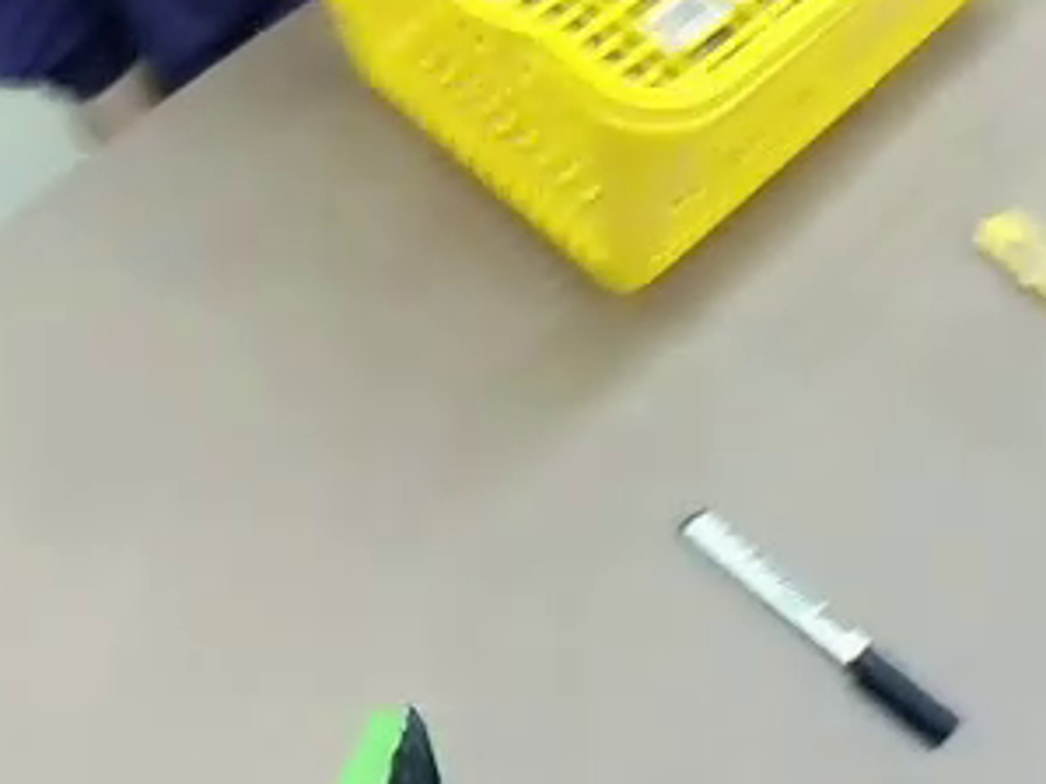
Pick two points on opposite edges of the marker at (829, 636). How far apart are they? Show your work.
Physical size ≈ 13.7 cm
Edges: (690, 517), (948, 737)
Apparent size = √((948 − 690)² + (737 − 517)²) = 339 px
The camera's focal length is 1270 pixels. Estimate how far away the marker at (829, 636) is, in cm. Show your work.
Depth = focal length × physical size / apparent size = 1270 × 13.7 / 339 = 51.3 cm
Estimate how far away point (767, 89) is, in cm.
45.2
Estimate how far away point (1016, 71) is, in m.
0.645
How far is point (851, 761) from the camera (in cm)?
47.7
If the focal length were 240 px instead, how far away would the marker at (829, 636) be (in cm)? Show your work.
Depth = focal length × physical size / apparent size = 240 × 13.7 / 339 = 9.7 cm
